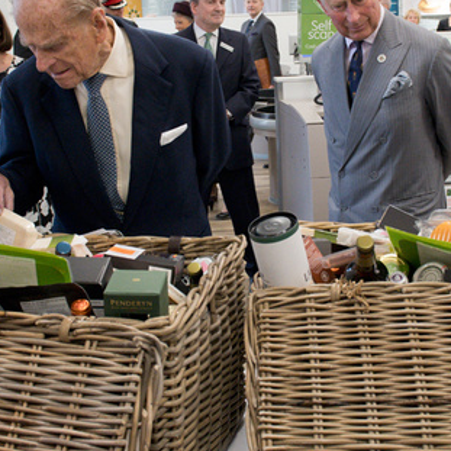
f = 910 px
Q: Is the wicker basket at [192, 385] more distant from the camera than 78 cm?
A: Yes.
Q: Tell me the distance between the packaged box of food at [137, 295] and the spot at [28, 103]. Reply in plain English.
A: Best guess: 103 cm.
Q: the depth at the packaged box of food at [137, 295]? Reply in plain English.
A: Looks like 128 cm.
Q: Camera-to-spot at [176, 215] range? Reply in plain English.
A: 225 cm or so.
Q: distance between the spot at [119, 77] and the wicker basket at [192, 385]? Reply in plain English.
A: Straight line: 106 cm.
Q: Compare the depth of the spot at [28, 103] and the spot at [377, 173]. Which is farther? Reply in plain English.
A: It would be the spot at [377, 173].
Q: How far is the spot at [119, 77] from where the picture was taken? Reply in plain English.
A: About 220 cm from the camera.
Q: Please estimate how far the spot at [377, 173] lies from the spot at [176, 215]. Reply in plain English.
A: Around 75 cm, point to point.
